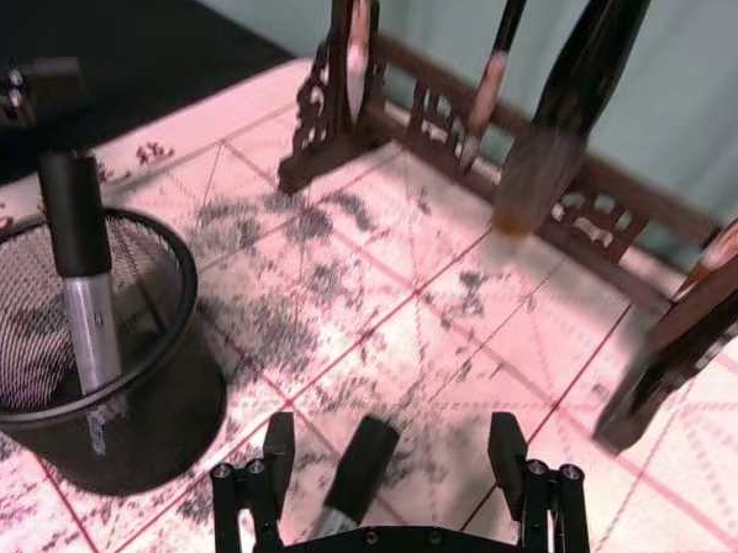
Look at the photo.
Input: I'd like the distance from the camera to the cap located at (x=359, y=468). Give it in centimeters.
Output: 21.2 cm
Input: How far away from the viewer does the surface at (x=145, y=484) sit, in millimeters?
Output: 208 mm
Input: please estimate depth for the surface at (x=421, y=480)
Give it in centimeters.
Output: 22.8 cm
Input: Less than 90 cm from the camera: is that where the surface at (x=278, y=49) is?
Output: yes
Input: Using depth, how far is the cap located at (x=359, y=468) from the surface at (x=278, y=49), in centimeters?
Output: 39.6 cm
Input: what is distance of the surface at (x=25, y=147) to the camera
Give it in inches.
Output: 13.7 in
